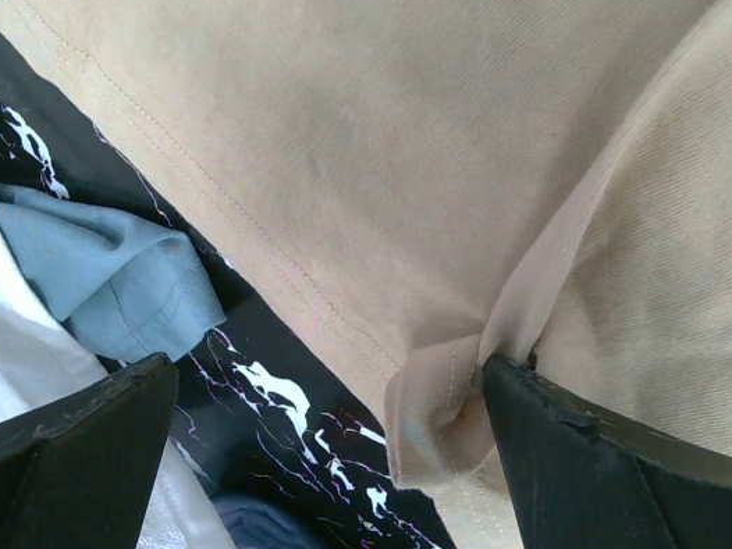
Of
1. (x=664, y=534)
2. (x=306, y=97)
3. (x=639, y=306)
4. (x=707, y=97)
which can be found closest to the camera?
(x=664, y=534)

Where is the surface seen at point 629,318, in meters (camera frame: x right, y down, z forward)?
(0.057, 0.010, 0.120)

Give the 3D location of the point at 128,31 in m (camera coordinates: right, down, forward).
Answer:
(-0.072, -0.074, 0.163)

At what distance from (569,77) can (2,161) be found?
0.248m

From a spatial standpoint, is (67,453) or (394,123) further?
(394,123)

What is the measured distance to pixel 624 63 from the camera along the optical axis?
0.105 metres

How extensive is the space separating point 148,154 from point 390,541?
0.194 metres

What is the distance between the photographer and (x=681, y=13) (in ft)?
0.316

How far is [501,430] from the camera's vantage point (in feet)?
0.451

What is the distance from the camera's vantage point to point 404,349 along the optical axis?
0.561 feet

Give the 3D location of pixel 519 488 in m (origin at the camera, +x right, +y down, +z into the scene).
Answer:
(0.035, 0.049, 0.123)

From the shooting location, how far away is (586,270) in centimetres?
12.2

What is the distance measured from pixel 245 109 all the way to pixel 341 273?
5.6 cm

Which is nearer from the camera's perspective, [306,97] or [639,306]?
[639,306]

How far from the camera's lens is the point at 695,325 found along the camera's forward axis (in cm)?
11.3

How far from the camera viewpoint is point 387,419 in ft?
0.535

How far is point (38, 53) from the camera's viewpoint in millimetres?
183

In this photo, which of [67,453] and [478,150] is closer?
[67,453]

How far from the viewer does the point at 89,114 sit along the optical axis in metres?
0.187

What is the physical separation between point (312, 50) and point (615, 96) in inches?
2.81

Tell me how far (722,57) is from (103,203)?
21.0cm

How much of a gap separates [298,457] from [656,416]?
16.4 cm

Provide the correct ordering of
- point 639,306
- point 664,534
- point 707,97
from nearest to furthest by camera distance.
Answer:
point 664,534 < point 707,97 < point 639,306
